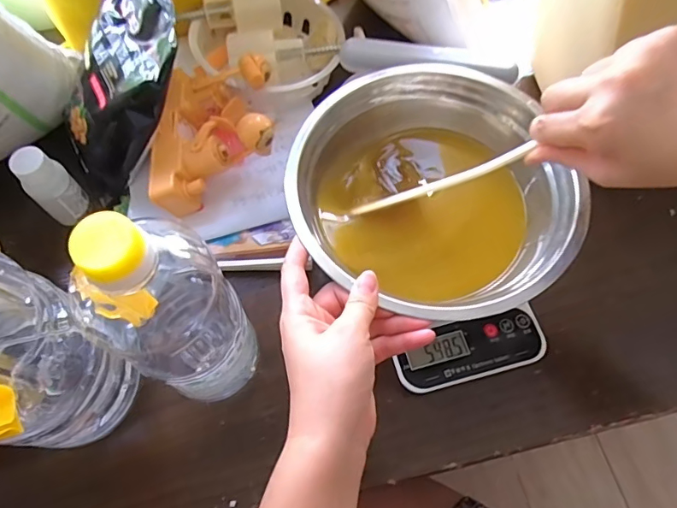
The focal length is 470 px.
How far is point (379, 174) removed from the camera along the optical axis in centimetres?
47.0

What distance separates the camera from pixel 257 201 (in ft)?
1.561

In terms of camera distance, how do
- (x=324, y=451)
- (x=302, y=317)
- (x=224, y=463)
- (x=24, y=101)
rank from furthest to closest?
(x=24, y=101), (x=224, y=463), (x=302, y=317), (x=324, y=451)

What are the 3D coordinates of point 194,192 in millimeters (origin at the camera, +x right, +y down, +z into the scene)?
(-137, -58, 444)

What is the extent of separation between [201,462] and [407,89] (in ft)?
1.240

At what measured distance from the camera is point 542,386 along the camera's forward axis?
429mm

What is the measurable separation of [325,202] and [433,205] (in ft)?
0.339

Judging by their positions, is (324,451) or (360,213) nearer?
(324,451)

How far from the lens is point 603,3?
383 millimetres

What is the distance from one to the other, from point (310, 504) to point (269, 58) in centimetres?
42.2

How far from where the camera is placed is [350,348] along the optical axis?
290 millimetres

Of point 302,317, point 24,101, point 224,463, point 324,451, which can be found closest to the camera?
point 324,451

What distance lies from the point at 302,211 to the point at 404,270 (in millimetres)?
119

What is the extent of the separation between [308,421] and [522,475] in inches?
25.29

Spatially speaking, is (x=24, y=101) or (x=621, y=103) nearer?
(x=621, y=103)

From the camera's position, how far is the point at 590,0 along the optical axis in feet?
1.299

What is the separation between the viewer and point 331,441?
0.890 ft

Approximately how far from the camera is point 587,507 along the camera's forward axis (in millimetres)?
764

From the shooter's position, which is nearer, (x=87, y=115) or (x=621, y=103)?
(x=621, y=103)

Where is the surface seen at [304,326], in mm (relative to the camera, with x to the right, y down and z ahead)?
(-23, 48, 312)

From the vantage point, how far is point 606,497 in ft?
2.529

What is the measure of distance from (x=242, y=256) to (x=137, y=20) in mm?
226

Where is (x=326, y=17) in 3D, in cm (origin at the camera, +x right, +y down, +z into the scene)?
(-1.4, -26.8, 53.8)
